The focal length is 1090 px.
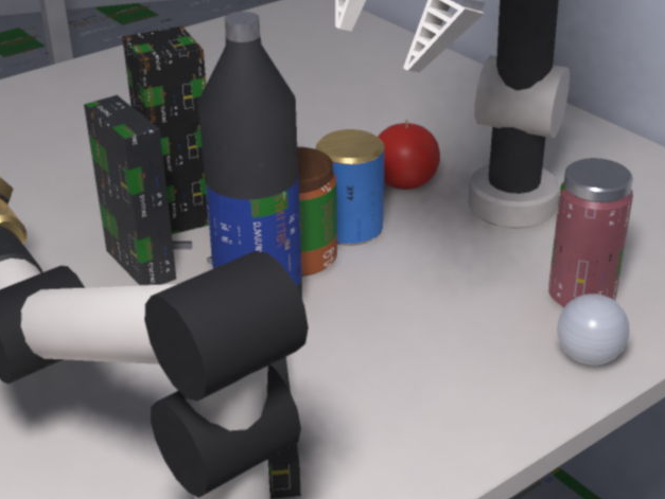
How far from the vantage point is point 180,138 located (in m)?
1.17

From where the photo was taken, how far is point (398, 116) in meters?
1.47

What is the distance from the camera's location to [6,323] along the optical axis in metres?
0.82

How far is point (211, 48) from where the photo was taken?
166.6cm

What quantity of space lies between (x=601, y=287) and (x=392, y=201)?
30.0 cm

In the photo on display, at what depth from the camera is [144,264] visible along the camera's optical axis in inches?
44.09

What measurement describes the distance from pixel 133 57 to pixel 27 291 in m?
0.37

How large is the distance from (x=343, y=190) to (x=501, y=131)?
0.19m

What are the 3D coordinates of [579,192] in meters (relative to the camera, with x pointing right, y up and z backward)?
(0.233, 0.054, -1.025)

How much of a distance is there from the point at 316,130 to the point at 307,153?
302 mm

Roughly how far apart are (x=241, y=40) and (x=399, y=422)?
1.186 feet

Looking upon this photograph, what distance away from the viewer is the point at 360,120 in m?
1.46

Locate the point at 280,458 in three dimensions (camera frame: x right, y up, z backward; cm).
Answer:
(-4.2, -16.8, -87.6)

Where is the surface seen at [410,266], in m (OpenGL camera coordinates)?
(0.084, -0.018, -1.170)

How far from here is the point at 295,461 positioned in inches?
34.38

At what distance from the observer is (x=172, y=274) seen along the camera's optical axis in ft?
3.77

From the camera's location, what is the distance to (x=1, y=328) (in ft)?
2.69
